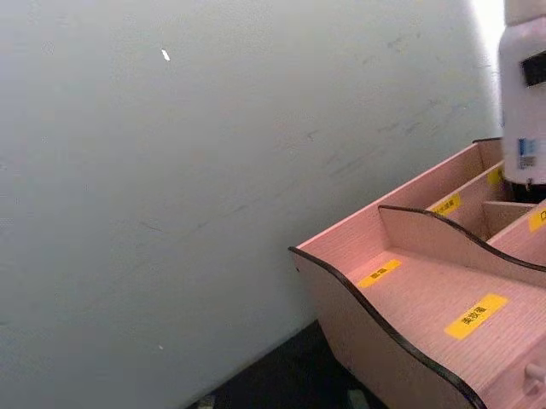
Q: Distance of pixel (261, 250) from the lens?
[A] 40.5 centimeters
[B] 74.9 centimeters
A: A
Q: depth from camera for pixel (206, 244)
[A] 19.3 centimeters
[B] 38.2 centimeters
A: B
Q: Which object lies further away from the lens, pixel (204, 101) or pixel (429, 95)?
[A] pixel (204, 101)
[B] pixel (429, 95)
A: B
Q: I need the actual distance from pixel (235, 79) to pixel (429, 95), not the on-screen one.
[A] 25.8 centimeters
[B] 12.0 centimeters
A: A
